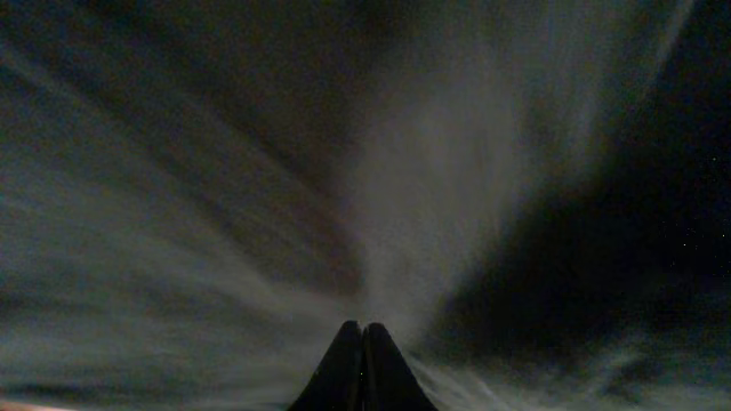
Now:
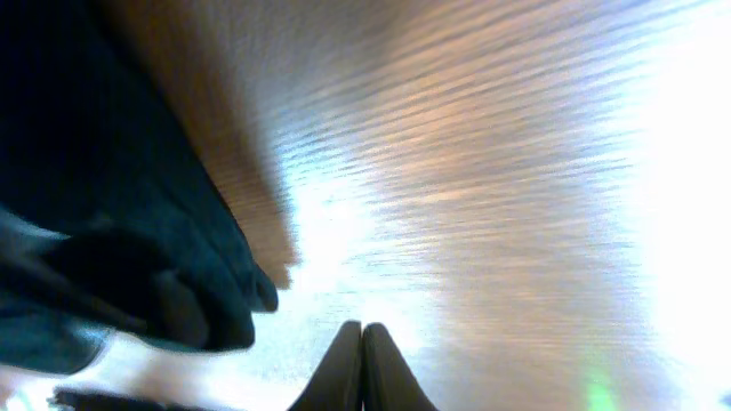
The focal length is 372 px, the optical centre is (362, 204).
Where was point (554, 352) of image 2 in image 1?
out of view
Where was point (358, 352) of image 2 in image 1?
on the gripper
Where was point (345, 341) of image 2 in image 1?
on the gripper
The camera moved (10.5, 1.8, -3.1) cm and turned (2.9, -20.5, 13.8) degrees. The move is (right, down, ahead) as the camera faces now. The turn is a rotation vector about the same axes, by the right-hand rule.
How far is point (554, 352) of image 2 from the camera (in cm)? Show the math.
Same point in image 1: out of view, so can't triangulate
Depth ≈ 12.7 cm
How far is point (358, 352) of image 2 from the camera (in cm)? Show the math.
Same point in image 1: it moves with the camera, so can't triangulate
Depth ≈ 7.9 cm
